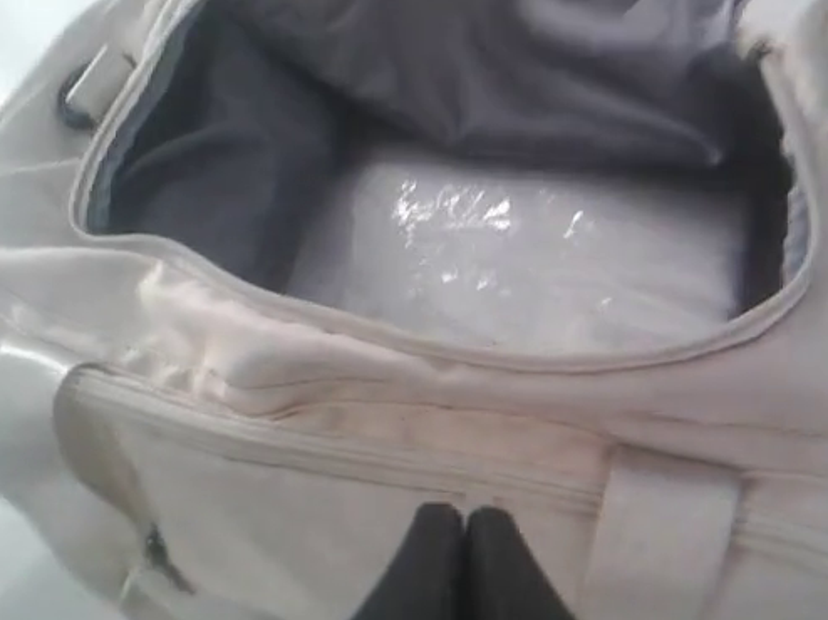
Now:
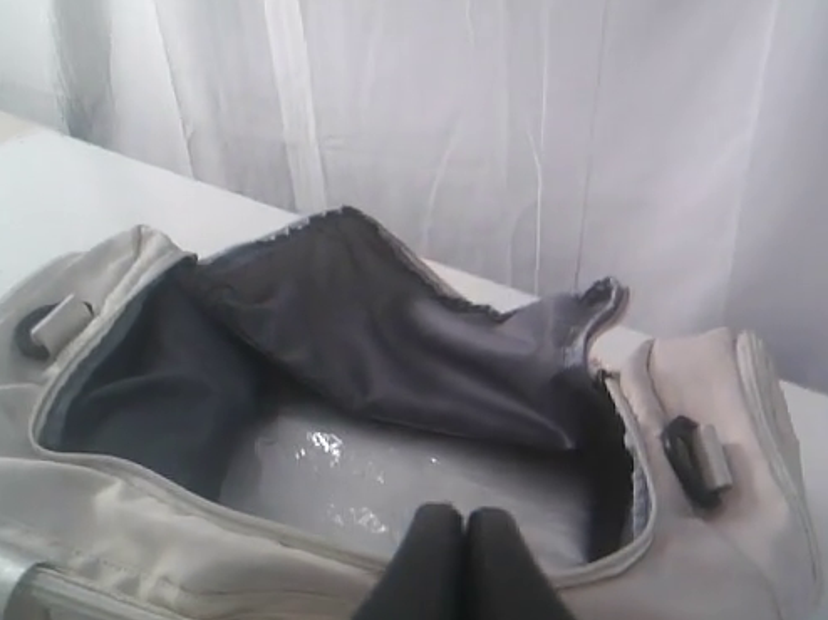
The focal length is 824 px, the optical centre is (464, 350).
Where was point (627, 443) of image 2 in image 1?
[786, 149]
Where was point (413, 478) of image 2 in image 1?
[524, 223]
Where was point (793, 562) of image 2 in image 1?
out of view
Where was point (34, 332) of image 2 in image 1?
[70, 98]
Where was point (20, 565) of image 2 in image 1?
[64, 367]
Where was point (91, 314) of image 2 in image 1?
[132, 66]
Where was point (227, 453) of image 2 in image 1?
[297, 215]
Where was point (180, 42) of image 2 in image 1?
out of view
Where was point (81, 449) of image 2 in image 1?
[127, 230]
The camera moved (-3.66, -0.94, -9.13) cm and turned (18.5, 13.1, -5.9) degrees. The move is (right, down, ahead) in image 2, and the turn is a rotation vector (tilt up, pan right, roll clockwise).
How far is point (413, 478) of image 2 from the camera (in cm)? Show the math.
Match in image 1: (524, 223)
Lens distortion: small
Without the rotation = (524, 223) rotated by (-18.5, -13.1, 5.9) degrees = (332, 489)
Parallax in x = 332 - 413 = -81 px
Pixels from centre = 332 - 464 = -132 px
Depth = (focal length × move right - pixels from centre × move ahead) / parallax = (824 × (-3.66) - (-132) × (-9.13)) / (-81) = (-3015.84 - 1205.16) / (-81) = -4221 / (-81) = 52.1 cm
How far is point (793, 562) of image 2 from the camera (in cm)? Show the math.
Match in image 1: out of view, so can't triangulate
Depth ≈ 35.6 cm
